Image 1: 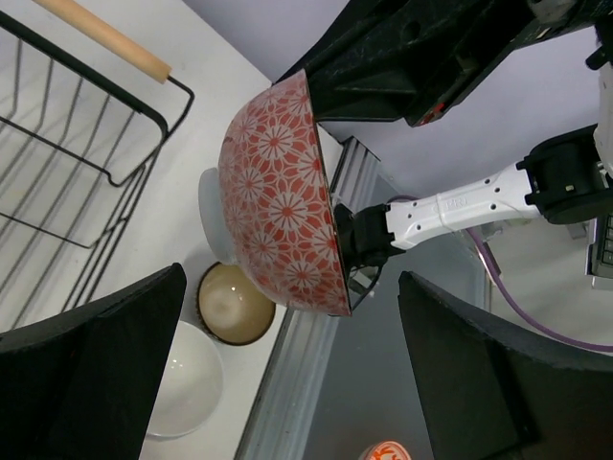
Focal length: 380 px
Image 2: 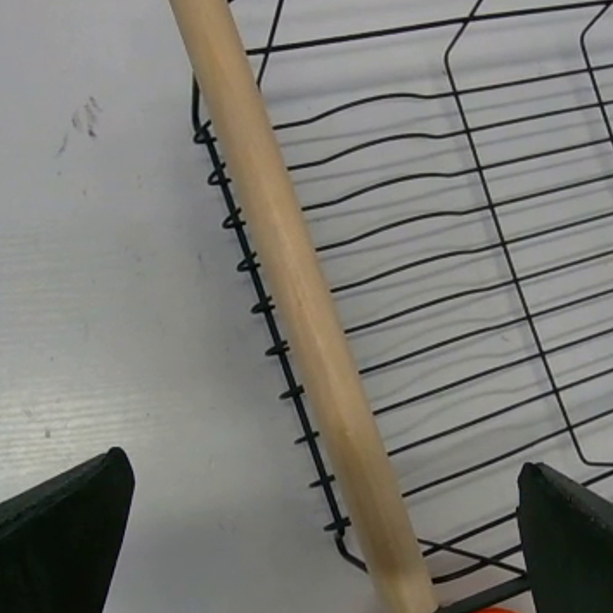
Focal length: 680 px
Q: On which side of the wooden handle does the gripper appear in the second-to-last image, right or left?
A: right
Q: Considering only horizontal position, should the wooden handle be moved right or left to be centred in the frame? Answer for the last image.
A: right
